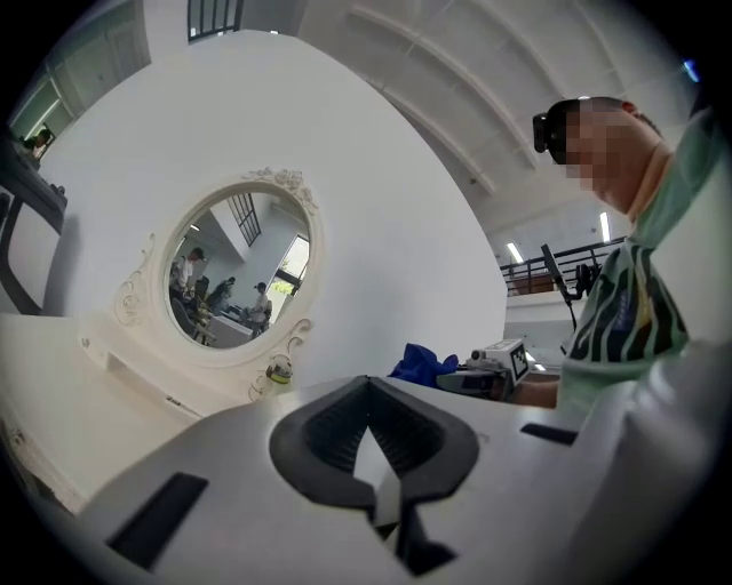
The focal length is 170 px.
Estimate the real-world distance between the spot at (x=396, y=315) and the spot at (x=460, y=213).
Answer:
I'd say 93.8 centimeters.
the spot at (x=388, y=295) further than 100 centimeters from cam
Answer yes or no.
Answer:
no
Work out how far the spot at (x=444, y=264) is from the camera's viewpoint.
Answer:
Maybe 88.6 centimeters.
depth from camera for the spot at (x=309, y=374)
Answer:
I'd say 52.7 centimeters.
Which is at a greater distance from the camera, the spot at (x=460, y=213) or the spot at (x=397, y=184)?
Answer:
That's the spot at (x=460, y=213).
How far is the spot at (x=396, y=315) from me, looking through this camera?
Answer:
I'd estimate 69.4 centimeters.
